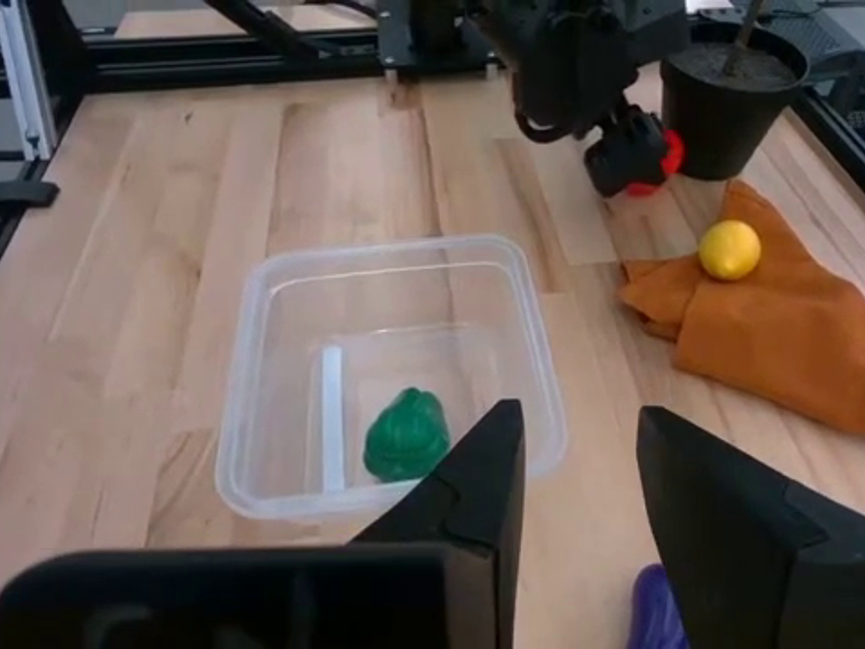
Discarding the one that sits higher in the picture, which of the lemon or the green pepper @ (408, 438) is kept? the green pepper
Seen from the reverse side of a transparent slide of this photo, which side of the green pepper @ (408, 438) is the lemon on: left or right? left
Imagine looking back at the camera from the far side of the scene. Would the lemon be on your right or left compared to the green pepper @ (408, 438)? left
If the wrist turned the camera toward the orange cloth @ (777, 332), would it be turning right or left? right
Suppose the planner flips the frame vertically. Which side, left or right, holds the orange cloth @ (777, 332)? right
